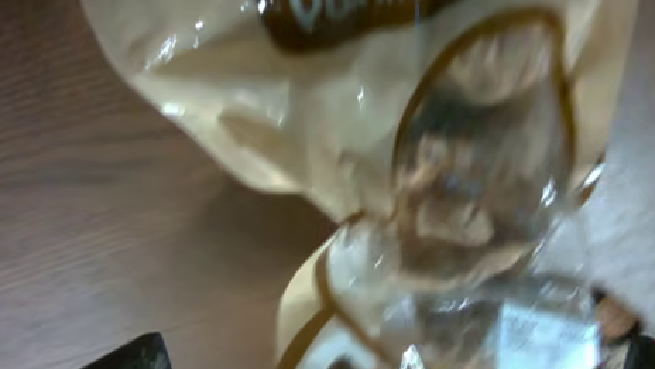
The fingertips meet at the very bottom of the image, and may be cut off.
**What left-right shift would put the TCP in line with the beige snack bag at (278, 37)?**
31mm to the left.

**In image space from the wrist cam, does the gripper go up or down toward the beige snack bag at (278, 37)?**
Up.

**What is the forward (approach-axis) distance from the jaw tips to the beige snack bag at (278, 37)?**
51mm.

